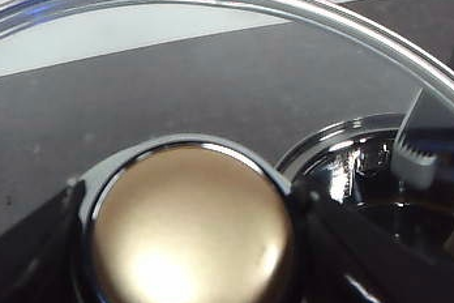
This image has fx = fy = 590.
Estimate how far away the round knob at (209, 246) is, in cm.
10.5
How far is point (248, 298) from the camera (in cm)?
9.9
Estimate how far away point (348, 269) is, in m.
0.093
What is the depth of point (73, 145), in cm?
72.1
